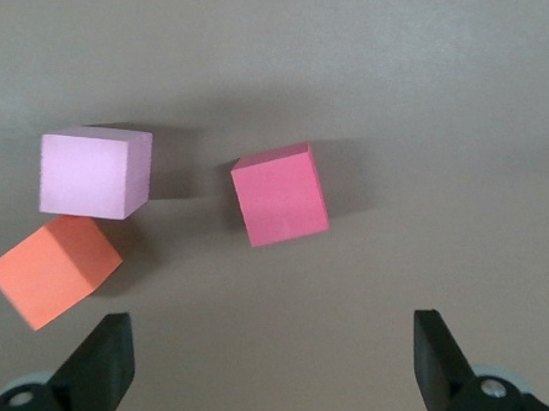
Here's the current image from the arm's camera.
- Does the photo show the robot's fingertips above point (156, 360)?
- yes
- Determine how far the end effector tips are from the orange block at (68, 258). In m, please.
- 0.256 metres
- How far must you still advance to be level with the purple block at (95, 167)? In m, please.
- 0.187 metres
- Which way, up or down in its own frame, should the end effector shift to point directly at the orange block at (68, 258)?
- down
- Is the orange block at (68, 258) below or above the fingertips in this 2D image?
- above
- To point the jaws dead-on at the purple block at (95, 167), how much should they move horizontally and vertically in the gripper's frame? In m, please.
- left: 0.140 metres and up: 0.021 metres
